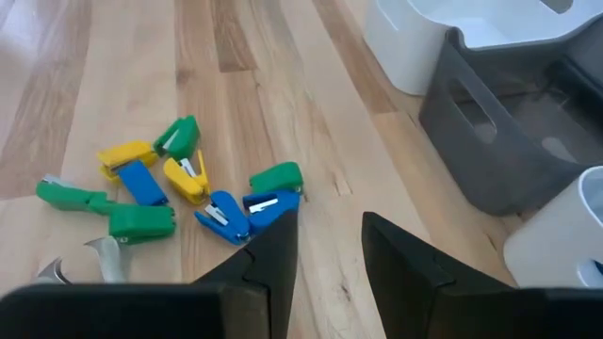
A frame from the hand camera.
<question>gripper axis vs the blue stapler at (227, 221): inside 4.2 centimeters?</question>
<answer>No.</answer>
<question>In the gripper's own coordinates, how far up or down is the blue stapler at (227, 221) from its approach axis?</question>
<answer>4.9 centimeters down.</answer>
